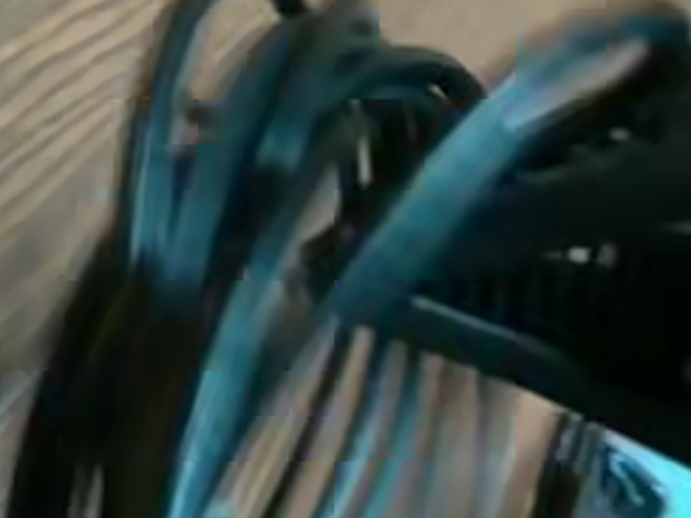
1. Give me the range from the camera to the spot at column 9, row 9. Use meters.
0.31
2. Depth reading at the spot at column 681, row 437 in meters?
0.17
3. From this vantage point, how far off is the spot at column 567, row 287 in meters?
0.17
